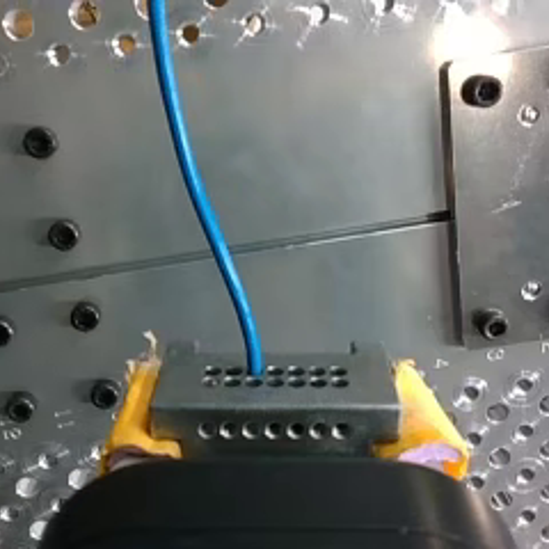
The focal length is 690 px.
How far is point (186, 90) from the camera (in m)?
0.216
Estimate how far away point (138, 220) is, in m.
0.229
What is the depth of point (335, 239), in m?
0.235
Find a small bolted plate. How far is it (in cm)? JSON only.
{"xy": [522, 142], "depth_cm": 22.3}
